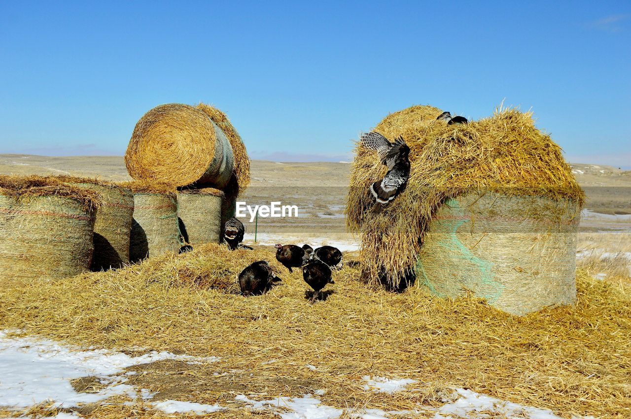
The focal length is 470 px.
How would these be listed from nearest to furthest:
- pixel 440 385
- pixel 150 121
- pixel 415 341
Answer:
pixel 440 385 < pixel 415 341 < pixel 150 121

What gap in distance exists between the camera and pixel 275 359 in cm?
478

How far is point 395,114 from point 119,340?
6389 millimetres

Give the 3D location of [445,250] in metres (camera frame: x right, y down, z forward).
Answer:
(1.77, 0.55, 6.40)

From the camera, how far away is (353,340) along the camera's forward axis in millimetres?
5387

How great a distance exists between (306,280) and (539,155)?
366cm

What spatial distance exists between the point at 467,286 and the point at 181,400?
400 cm

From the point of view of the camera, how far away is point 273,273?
8117 millimetres

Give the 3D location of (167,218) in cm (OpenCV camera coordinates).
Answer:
(-291, 18, 928)

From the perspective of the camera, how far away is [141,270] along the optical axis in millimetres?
7492

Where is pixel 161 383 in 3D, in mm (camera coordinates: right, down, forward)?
(-1326, 1506, 4082)

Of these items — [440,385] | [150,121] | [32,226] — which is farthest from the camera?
[150,121]

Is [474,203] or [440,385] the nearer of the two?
[440,385]

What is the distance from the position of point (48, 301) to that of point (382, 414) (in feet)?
16.0

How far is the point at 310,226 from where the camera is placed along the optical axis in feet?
65.2

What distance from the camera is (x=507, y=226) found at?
19.8 ft

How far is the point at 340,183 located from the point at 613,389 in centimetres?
4218

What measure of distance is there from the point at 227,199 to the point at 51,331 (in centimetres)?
670

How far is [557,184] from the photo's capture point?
6.18 meters

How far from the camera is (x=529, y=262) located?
6020 mm

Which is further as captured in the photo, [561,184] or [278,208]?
[278,208]

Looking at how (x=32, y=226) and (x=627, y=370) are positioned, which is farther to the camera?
(x=32, y=226)

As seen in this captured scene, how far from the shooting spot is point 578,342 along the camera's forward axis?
17.6 ft
